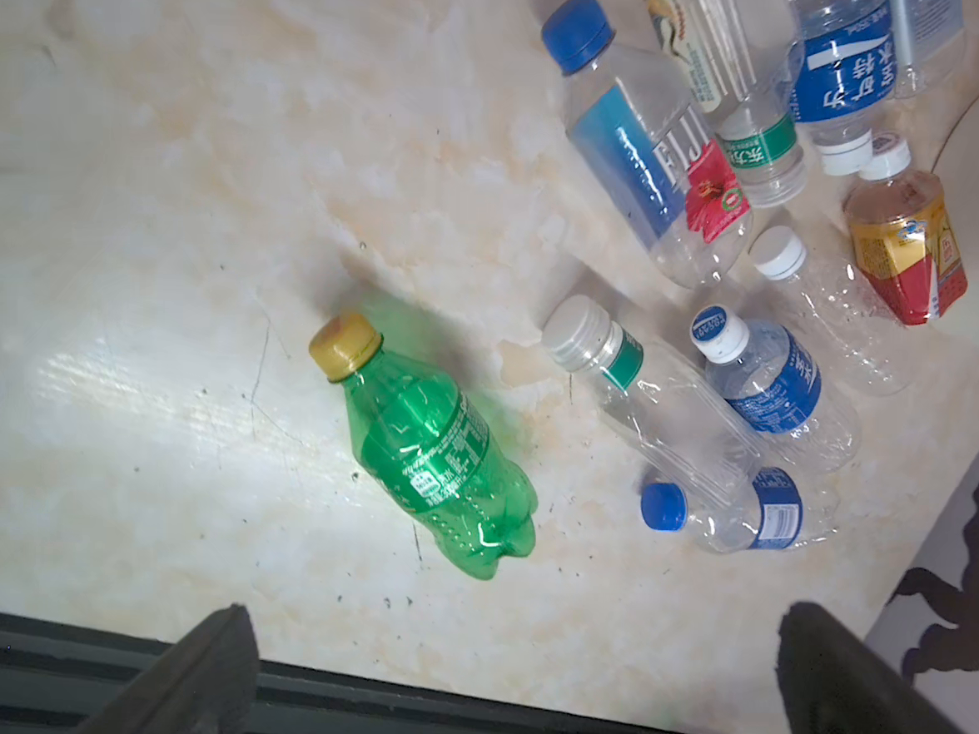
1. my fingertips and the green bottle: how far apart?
178 mm
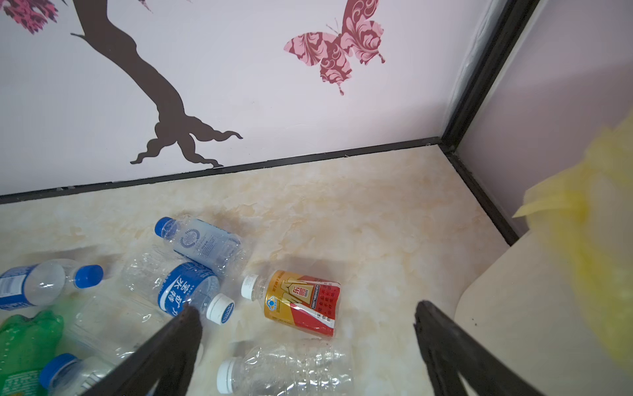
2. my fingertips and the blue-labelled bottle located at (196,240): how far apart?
288 mm
